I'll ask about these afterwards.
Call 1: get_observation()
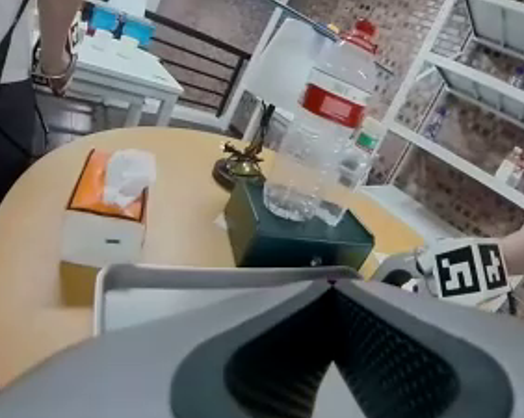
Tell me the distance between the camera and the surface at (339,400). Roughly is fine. 282 mm
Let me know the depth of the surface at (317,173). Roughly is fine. 421 mm
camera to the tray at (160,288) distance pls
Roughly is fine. 330 mm
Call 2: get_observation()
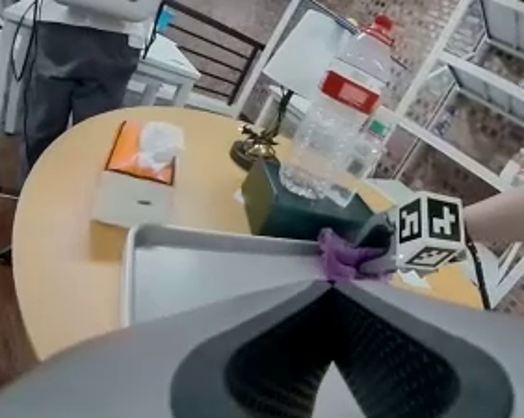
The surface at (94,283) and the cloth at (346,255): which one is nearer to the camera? The surface at (94,283)
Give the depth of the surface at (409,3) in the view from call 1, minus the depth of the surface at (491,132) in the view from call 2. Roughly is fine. 301 mm
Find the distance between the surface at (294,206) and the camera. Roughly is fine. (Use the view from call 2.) 440 mm
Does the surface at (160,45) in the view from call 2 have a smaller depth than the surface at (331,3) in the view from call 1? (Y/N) Y
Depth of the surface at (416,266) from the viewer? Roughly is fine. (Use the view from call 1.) 318 mm
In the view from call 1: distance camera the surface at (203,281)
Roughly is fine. 357 mm
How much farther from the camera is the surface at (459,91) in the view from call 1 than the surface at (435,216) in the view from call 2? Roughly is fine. 1168 mm
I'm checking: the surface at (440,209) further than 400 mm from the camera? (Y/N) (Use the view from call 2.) N
